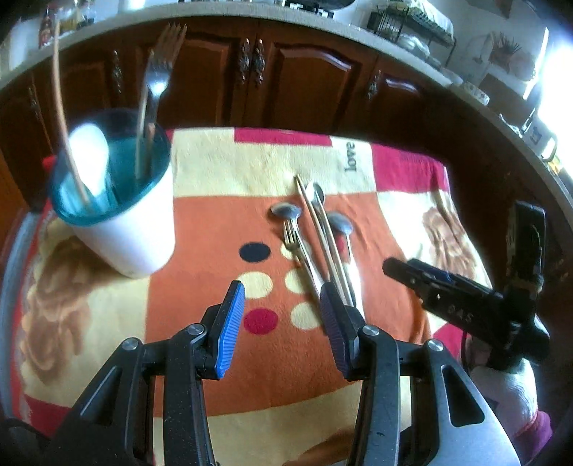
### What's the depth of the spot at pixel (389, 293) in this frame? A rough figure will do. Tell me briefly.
Somewhere near 26 cm.

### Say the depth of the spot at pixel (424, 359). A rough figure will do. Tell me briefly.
Somewhere near 6 cm.

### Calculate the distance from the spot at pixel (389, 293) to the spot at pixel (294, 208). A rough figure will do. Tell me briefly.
About 17 cm, straight-line.

